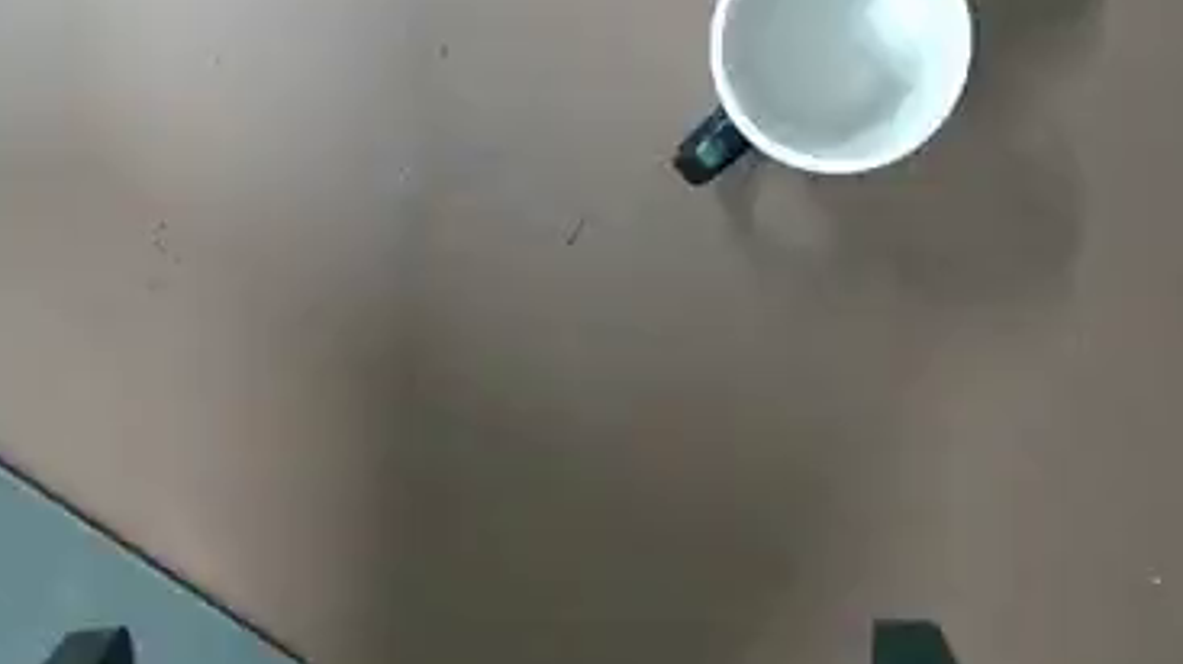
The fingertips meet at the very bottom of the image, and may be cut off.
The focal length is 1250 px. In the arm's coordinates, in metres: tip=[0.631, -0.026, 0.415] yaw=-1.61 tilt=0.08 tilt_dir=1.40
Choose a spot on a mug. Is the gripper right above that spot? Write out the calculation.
Mug: pixel (842, 24)
Going straight down, the gripper lands at: (643, 225)
Error right in the image ≈ 0.087 m
Error up in the image ≈ 0.087 m
Image right, in the arm's axes = (cos(yaw), sin(yaw)) = (cos(-1.61), sin(-1.61)) = (-0.039, -0.999)
Image up, in the arm's axes = (-sin(yaw), cos(yaw)) = (0.999, -0.039)
Move = error right × image right + error up × image up = 0.087 × (-0.039, -0.999) + 0.087 × (0.999, -0.039) = (0.084, -0.090) m
Goal = tip + move = (0.631, -0.026) + (0.084, -0.090) = (0.715, -0.116) m
Distance to move = √(0.084² + (-0.090)²) = 0.123 m
Lined up (within 0.02 m)? 0.123 ≥ 0.02, so no
